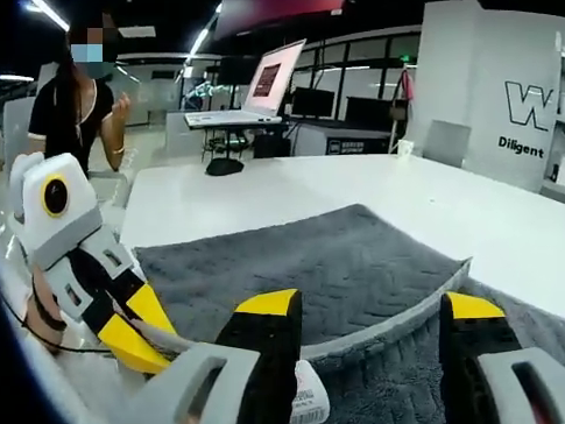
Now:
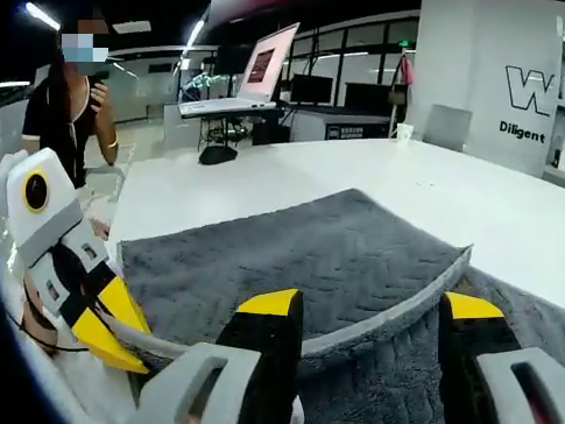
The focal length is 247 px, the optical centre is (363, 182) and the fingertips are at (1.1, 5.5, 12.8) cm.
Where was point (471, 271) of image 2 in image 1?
[470, 282]
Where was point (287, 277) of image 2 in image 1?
[299, 285]
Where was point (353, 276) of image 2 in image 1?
[361, 285]
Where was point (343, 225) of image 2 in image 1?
[349, 238]
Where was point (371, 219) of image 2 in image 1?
[375, 233]
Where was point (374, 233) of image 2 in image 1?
[378, 246]
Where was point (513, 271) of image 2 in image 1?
[509, 282]
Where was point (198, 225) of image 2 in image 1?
[210, 235]
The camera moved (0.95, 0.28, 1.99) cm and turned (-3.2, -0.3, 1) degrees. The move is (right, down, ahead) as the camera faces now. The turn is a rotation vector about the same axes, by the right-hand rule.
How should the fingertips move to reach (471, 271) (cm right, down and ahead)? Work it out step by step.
In image 1: (470, 282)
Lens distortion: too large to triangulate
Depth by eye ≈ 24.2 cm
Right of the camera ≈ 11.8 cm
Down from the camera ≈ 9.8 cm
Offset = (right, down, depth) − fingertips = (11.8, 9.8, 24.2) − (1.1, 5.5, 12.8) = (10.7, 4.3, 11.4) cm
Between the fingers? no
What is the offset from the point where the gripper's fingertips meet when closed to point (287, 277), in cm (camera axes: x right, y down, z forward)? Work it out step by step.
In image 1: (299, 285)
Lens distortion: too large to triangulate
Depth by eye ≈ 20.1 cm
Right of the camera ≈ -6.8 cm
Down from the camera ≈ 8.5 cm
Offset = (right, down, depth) − fingertips = (-6.8, 8.5, 20.1) − (1.1, 5.5, 12.8) = (-7.9, 3.0, 7.3) cm
Between the fingers? no
